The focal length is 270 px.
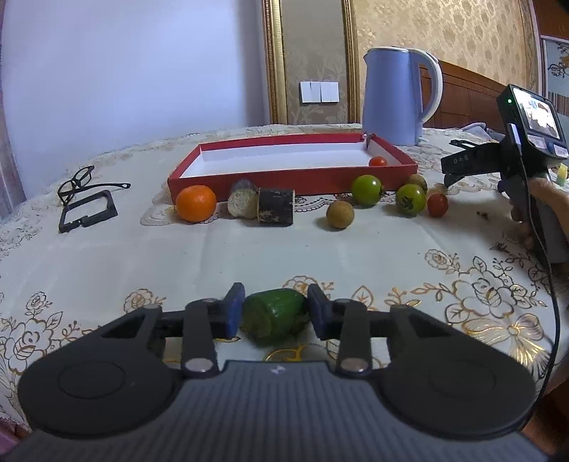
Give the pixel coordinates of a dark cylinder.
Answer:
[276, 211]

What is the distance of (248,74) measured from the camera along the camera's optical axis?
94.5cm

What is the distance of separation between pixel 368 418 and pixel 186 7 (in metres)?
1.196

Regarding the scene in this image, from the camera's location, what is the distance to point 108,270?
197 mm

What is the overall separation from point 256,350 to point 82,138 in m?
1.142

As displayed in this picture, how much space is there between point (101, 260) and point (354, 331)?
0.233 meters

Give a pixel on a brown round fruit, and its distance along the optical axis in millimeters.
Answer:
(340, 214), 233 millimeters

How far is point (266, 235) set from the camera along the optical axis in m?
0.238

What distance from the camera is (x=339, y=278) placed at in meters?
0.183

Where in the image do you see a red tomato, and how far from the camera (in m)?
(437,204), 0.243 m

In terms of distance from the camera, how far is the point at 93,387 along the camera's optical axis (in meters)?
0.042

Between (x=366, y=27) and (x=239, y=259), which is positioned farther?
(x=366, y=27)

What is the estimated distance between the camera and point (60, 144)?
2.636ft

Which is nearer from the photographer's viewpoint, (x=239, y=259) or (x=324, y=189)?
(x=239, y=259)

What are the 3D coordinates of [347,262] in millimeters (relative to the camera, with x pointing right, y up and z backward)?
(54, -29, -198)

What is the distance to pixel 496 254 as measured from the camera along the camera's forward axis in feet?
0.599

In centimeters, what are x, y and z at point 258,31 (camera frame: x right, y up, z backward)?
(-7.8, 76.6, -85.1)

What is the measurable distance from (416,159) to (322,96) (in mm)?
688

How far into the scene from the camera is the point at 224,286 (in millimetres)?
181

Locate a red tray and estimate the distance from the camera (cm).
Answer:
(285, 178), 29.1 cm

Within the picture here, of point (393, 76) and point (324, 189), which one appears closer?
point (324, 189)
